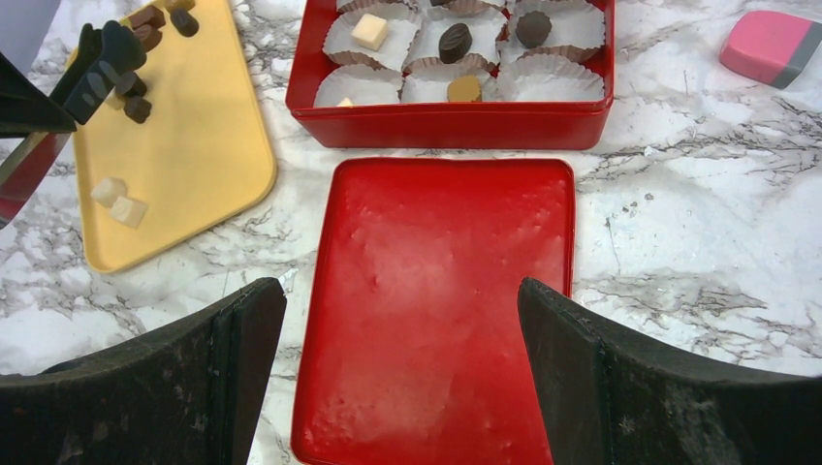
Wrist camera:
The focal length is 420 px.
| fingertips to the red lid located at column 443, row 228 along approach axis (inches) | 6 |
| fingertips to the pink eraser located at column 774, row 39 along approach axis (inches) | 9 |
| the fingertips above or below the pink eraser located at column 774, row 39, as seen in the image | below |
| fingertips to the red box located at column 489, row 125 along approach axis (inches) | 7 |
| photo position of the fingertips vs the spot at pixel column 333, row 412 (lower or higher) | higher |
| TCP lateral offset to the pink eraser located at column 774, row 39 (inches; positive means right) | 10 |
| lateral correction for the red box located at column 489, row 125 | right |
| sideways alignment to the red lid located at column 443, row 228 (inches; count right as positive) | 1 |
